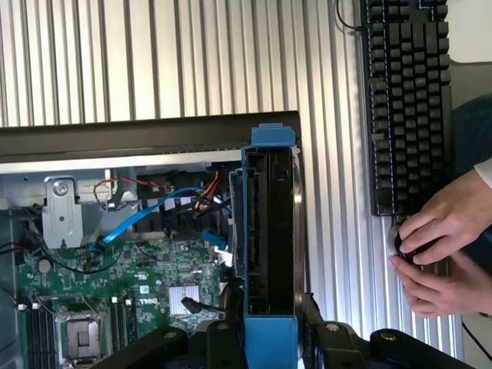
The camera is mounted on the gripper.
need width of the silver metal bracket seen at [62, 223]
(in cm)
Just about 4.8 cm.
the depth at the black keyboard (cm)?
44.9 cm, roughly.
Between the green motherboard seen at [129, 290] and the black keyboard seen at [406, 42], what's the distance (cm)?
Roughly 56.0 cm.
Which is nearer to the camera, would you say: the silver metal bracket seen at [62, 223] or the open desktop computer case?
The silver metal bracket is nearer.
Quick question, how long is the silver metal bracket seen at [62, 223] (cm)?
My estimate is 8.4 cm.
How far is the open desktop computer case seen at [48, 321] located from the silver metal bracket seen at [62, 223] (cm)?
Best guess: 18.7 cm.
